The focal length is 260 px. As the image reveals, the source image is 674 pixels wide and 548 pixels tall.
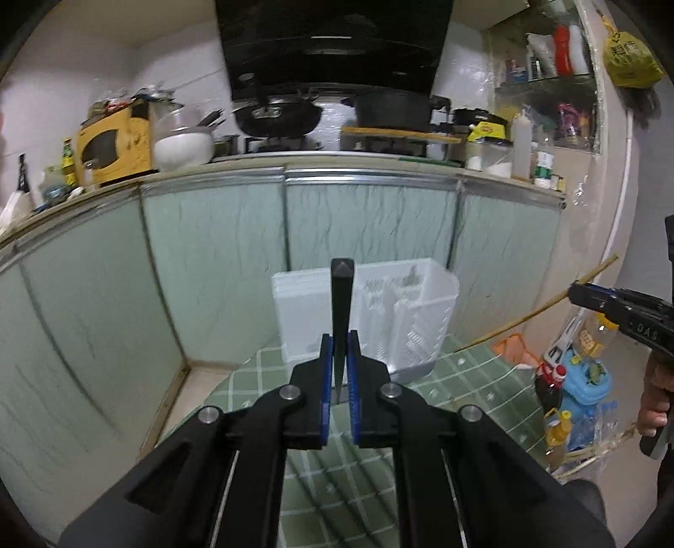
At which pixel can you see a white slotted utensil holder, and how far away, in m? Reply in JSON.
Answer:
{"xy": [379, 312], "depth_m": 0.308}

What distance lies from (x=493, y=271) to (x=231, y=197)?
77.5cm

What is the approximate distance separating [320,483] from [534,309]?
37.34 inches

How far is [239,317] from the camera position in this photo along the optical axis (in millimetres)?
765

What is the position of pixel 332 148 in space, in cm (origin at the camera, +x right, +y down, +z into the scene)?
(-2.1, -59.6, 107.3)

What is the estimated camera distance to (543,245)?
658 millimetres

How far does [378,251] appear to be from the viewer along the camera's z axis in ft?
2.213

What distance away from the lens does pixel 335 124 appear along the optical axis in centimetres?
101.4

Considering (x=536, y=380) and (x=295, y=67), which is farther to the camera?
(x=295, y=67)

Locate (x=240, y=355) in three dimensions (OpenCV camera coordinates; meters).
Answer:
(-0.340, 0.270, 0.845)

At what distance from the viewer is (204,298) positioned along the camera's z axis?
28.74 inches

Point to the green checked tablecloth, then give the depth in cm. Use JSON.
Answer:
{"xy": [463, 379], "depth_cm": 39.3}

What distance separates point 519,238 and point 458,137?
0.438m

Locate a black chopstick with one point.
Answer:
(340, 295)

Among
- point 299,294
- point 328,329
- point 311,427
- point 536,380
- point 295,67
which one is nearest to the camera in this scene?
point 311,427

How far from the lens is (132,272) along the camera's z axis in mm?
572

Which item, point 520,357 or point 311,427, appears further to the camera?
point 520,357

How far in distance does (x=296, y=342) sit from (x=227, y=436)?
0.258m

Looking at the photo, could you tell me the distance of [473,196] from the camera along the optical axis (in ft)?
1.937

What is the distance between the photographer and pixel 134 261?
0.581 m
